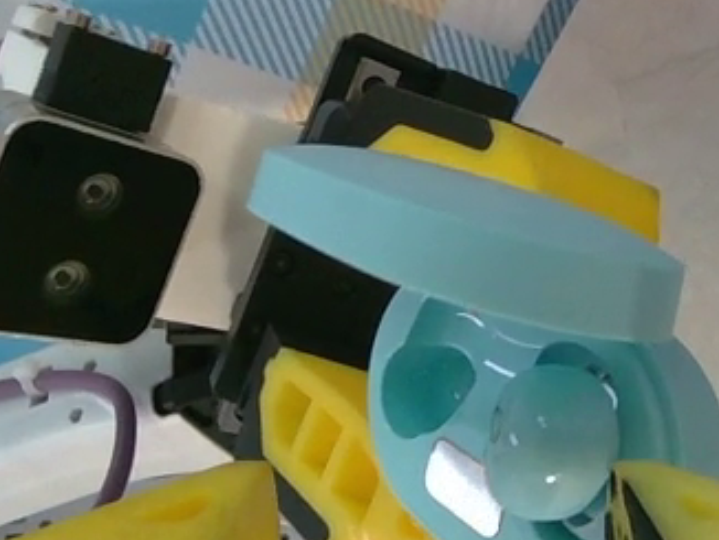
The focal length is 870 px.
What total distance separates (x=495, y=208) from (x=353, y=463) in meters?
0.073

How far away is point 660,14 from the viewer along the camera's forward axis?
0.563 metres

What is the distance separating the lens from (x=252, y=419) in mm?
178

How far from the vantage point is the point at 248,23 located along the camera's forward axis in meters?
0.643

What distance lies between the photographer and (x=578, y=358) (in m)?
0.106

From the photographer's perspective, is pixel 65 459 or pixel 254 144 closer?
pixel 254 144

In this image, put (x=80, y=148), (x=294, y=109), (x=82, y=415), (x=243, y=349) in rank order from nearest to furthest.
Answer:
(x=80, y=148) < (x=243, y=349) < (x=82, y=415) < (x=294, y=109)

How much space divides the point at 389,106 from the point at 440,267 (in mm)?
86

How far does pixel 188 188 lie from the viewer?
0.176 metres

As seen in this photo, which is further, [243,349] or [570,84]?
[570,84]

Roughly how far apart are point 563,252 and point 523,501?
3.9cm

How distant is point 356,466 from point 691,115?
1.459 feet

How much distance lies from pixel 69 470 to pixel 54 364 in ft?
0.132

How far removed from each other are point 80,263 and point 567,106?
525 millimetres

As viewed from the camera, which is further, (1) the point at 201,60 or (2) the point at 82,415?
(1) the point at 201,60

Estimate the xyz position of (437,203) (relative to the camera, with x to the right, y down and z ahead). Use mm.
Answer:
(8, -7, 85)

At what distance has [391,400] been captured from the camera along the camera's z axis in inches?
5.36

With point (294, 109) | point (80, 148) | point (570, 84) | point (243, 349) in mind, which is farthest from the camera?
point (294, 109)

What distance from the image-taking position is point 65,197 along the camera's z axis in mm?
161

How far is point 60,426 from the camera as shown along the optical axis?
338 millimetres

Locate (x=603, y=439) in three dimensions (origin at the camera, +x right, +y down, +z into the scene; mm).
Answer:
(29, 20, 102)

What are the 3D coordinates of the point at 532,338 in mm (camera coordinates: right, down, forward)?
(23, 9, 113)

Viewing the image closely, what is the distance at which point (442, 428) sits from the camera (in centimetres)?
12.4
